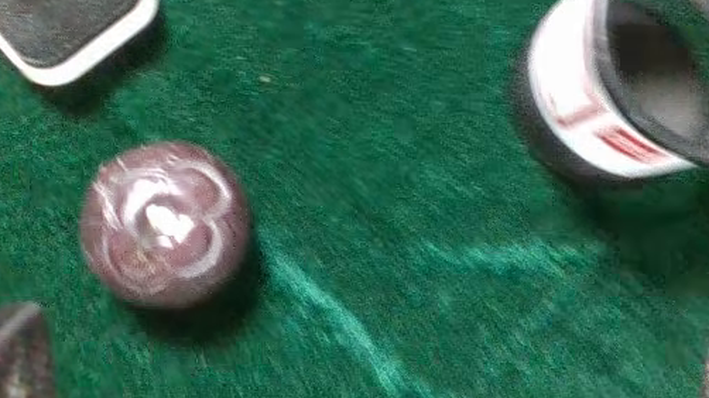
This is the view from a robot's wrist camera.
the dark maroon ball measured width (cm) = 5.6
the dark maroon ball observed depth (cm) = 28.7
